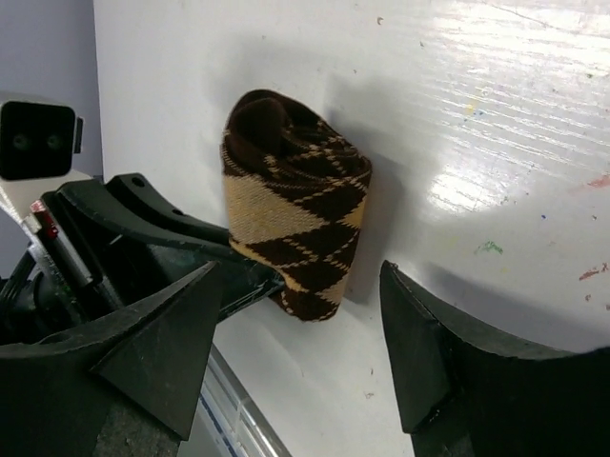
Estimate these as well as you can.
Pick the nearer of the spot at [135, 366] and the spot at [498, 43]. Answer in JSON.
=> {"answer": "spot at [135, 366]"}
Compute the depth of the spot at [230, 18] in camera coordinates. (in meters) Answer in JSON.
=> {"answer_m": 0.244}
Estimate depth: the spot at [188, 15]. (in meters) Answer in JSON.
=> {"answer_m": 0.290}
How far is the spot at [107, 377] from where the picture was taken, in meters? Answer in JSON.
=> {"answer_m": 0.068}
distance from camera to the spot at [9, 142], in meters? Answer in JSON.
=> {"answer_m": 0.190}
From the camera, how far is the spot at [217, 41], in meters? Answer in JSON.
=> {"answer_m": 0.261}
